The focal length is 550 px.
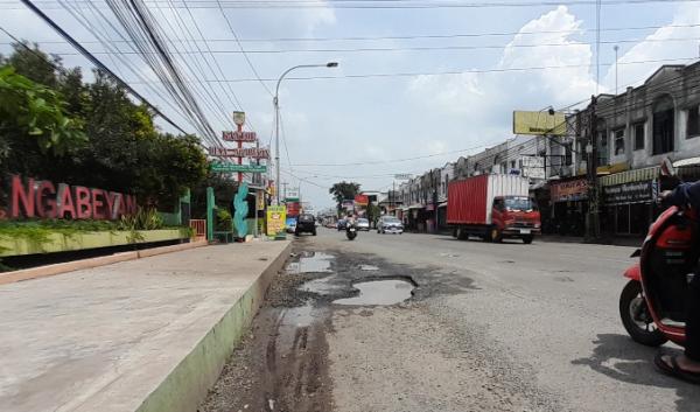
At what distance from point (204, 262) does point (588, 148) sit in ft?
71.2

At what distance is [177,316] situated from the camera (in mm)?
5344

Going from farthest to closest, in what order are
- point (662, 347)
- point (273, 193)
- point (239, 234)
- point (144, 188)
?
1. point (273, 193)
2. point (239, 234)
3. point (144, 188)
4. point (662, 347)

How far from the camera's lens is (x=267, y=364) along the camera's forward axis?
5047 mm

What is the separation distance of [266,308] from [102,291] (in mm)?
2257

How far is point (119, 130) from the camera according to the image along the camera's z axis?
1555 centimetres

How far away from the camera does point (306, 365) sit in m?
4.98

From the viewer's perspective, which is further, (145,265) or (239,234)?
(239,234)

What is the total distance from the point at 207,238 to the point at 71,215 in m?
10.0

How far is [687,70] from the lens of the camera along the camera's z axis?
931 inches

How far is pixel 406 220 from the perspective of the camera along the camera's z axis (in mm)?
75125

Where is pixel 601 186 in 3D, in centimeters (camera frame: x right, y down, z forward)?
(1281, -101, 2808)

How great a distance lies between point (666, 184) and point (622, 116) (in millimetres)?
26189

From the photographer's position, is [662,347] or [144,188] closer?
[662,347]

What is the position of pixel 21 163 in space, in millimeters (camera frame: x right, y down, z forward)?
(-7367, -942, 12359)

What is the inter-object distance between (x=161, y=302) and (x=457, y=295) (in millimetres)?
4500

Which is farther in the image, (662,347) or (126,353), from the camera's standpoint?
(662,347)

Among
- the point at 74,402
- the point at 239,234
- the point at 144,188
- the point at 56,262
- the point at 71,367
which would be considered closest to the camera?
the point at 74,402

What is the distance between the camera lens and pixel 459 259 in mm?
14836

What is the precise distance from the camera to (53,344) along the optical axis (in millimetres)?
4312

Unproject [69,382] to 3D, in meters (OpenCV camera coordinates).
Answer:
(-1.70, 1.07, 3.33)

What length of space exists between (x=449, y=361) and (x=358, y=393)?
46.1 inches

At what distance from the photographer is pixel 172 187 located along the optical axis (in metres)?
17.3
